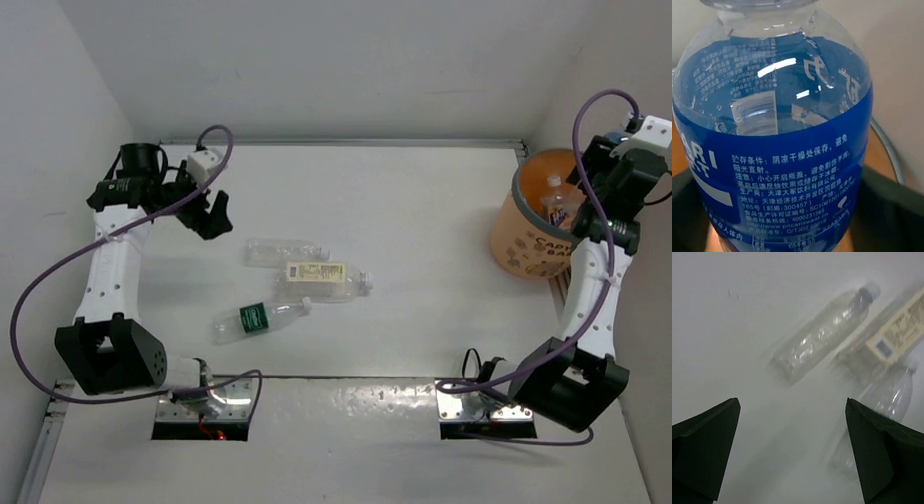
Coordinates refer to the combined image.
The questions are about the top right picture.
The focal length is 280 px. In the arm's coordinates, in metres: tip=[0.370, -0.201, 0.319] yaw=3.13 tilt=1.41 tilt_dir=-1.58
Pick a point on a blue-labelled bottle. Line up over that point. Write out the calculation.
Blue-labelled bottle: at (772, 136)
Where the gripper would land: (778, 158)
Gap right in the image ≈ 0.000 m
Gap up in the image ≈ -0.024 m (as if seen from straight overhead; perspective puts the point's pixel above the landing spot)
Image right, in the arm's axes = (cos(yaw), sin(yaw)) = (cos(3.13), sin(3.13)) = (-1.000, 0.012)
Image up, in the arm's axes = (-sin(yaw), cos(yaw)) = (-0.012, -1.000)
Move = gap right · image right + gap up · image up = 0.000 · (-1.000, 0.012) + (-0.024) · (-0.012, -1.000) = (0.000, 0.024) m
Goal = tip + move = (0.370, -0.201) + (0.000, 0.024) = (0.370, -0.177) m
Length of the move = √(0.000² + 0.024²) = 0.024 m
Lined up before the move (within 0.02 m)? 0.024 ≥ 0.02, so no
